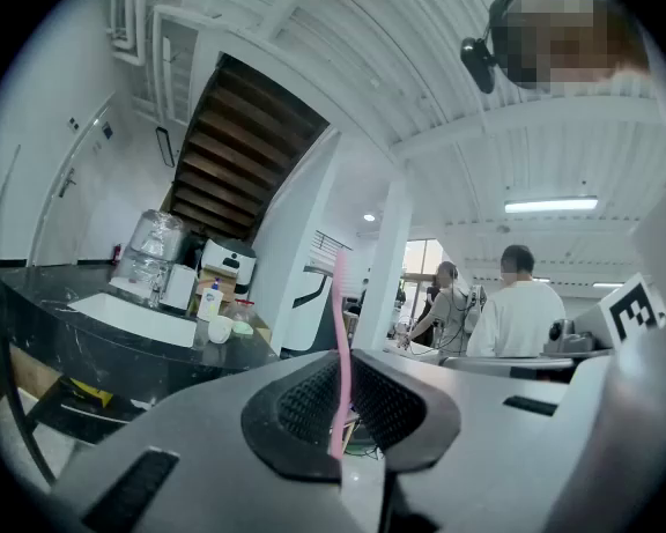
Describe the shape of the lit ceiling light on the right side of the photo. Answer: The ceiling light is a long, thin rectangle.
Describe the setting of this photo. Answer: It is a bright indoor workspace with white walls, a white ceiling and a staircase.
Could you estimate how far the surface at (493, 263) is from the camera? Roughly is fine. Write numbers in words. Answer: three hundred thirty-three centimetres
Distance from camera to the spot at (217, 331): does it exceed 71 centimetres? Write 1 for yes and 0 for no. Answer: 0
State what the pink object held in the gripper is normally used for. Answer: Brushing teeth
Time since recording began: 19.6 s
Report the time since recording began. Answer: 19.6 s
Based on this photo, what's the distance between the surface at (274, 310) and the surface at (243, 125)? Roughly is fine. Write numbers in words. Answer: one hundred ninety-two centimetres
